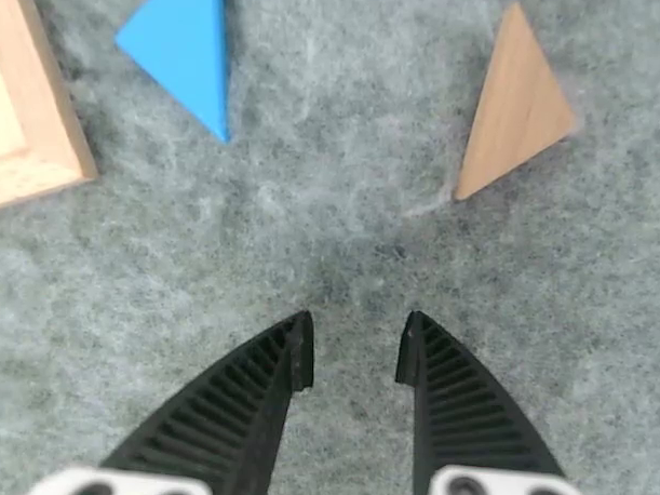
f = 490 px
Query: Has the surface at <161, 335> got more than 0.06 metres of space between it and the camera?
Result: Yes.
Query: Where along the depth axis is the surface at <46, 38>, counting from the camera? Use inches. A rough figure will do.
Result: 5
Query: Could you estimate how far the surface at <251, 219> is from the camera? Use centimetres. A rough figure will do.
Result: 13
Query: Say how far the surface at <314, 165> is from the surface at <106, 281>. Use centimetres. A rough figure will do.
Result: 6
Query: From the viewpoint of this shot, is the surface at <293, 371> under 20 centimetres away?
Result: Yes.
